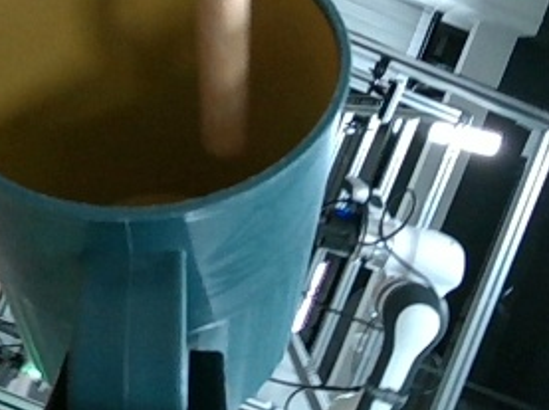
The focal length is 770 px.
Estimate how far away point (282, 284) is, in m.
0.152
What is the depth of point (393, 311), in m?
1.161
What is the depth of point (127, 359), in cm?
11.6
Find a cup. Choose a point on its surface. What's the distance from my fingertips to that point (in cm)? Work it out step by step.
Where the fingertips would meet: pixel (142, 391), depth ≈ 16.4 cm
Cup: pixel (141, 250), depth ≈ 12.5 cm
Forward = object depth − fingertip depth = 12.5 − 16.4 = -3.9 cm
Right of the fingertips ≈ 0.2 cm
Down from the fingertips ≈ -3.8 cm
Total distance = √(forward² + right² + down²) = √((-3.9)² + 0.2² + (-3.8)²) = 5.4 cm
